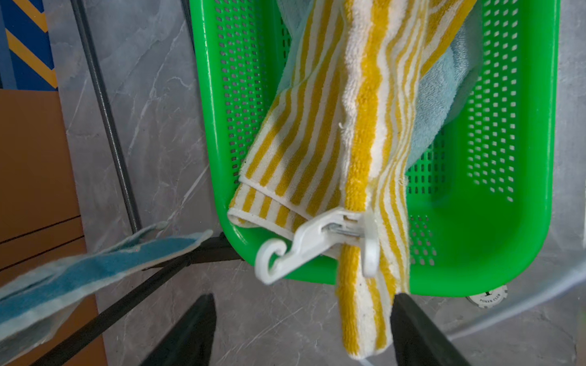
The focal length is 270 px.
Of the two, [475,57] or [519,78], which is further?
[475,57]

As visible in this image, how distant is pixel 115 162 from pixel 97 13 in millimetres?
208

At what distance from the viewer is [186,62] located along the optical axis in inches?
14.30

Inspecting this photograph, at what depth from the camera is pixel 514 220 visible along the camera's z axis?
0.191 m

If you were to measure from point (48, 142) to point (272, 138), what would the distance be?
0.430 m

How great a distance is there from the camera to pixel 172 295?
46.8 cm

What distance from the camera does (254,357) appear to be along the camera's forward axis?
43.6cm

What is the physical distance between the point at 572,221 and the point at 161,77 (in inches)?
19.79

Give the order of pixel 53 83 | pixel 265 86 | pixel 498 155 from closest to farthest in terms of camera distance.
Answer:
pixel 498 155
pixel 265 86
pixel 53 83

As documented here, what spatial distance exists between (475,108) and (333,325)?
0.968 ft

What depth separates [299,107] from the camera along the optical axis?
24.5cm

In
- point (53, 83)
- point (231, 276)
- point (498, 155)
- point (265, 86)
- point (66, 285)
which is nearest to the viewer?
point (66, 285)

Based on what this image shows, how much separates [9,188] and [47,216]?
65mm

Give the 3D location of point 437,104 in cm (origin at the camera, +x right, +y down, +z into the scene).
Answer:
(12.2, -6.2, 21.8)

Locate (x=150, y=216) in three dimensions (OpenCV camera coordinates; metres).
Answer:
(-0.222, 0.047, 0.448)

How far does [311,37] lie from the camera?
0.236 meters

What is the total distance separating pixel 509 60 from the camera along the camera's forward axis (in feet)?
0.586

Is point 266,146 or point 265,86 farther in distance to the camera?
point 265,86

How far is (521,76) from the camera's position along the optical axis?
0.552 ft

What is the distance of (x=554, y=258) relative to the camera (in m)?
0.266

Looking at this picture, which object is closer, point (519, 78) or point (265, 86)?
point (519, 78)

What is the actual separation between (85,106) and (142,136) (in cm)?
12.3

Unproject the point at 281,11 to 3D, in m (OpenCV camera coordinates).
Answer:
(-0.013, -0.176, 0.283)
